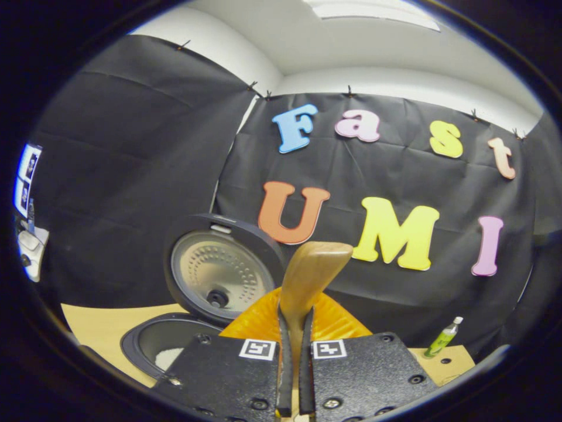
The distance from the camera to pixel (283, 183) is 873 millimeters.
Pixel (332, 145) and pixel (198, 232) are 804 millimeters apart.
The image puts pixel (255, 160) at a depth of 953 millimeters.
